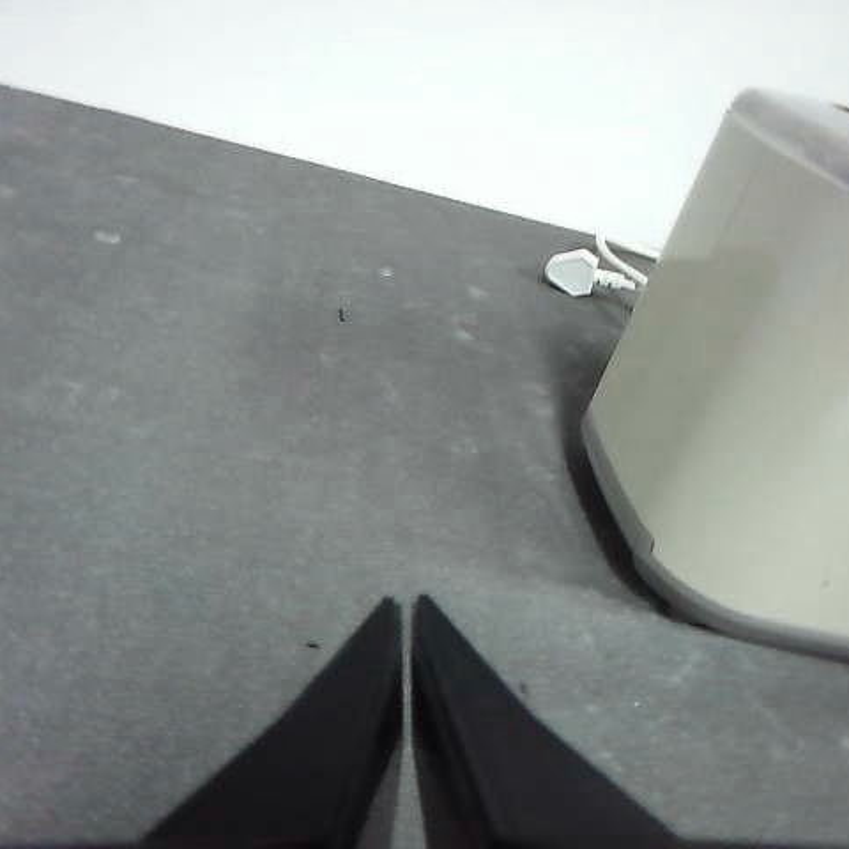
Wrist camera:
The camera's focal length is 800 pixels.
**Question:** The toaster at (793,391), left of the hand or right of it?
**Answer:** My answer: right.

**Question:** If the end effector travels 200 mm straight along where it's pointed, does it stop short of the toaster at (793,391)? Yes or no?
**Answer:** No

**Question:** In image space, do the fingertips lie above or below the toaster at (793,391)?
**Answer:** In the picture, the fingertips are below the toaster at (793,391).

